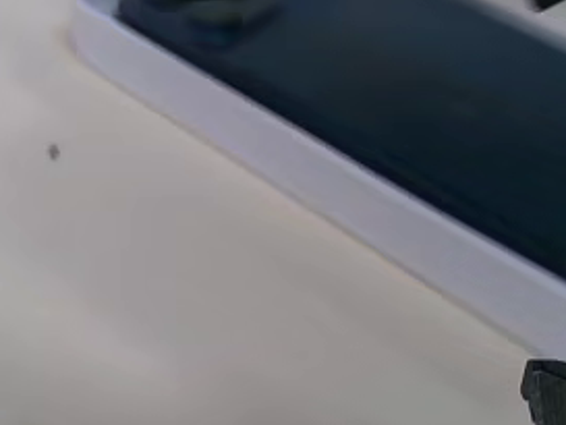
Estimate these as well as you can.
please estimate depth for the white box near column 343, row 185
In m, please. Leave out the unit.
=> 0.204
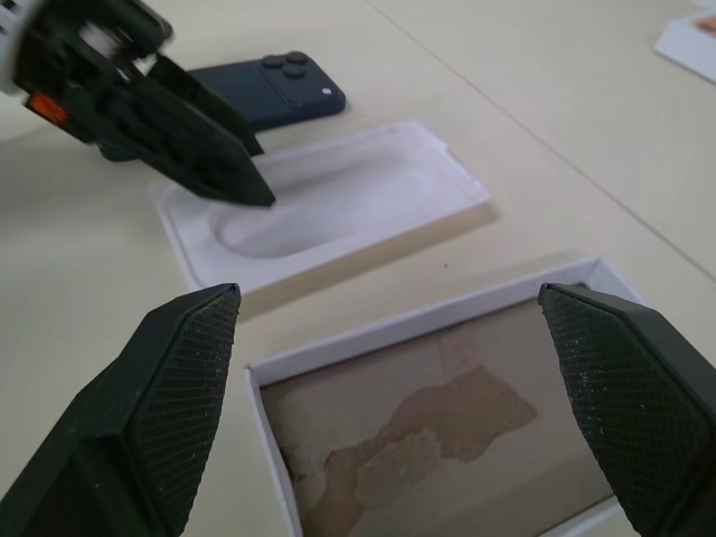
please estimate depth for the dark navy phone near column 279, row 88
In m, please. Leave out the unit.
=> 0.311
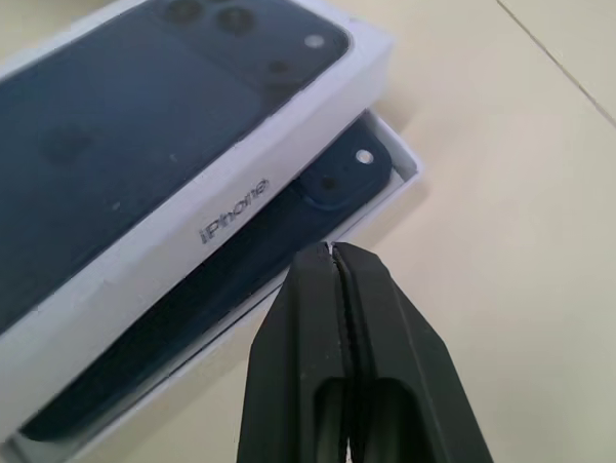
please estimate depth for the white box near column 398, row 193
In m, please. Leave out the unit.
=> 0.175
